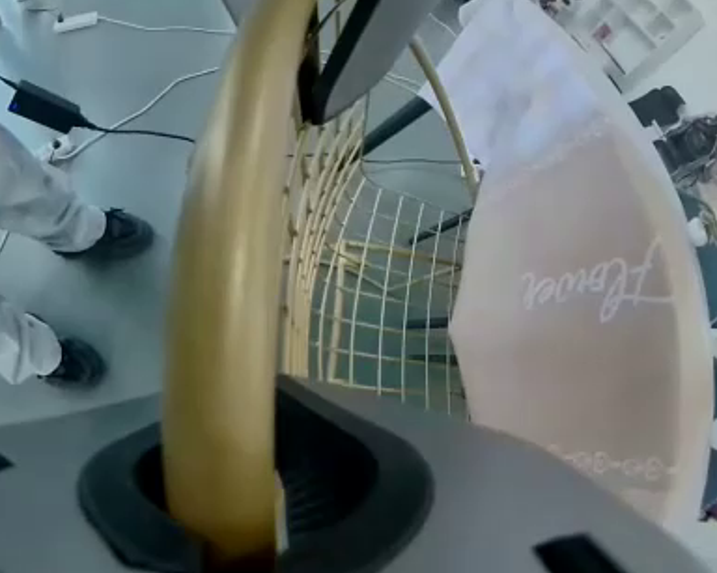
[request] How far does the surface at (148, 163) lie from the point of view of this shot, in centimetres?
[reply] About 66.7 centimetres.
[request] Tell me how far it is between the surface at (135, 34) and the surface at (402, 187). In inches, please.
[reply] They're about 58.2 inches apart.
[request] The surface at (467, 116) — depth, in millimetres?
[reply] The surface at (467, 116) sits about 479 millimetres away.
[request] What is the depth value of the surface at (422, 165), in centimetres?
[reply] The camera is 130.0 centimetres from the surface at (422, 165).
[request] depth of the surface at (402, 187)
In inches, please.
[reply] It's about 47.5 inches away.
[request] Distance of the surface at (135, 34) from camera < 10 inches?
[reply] Nope
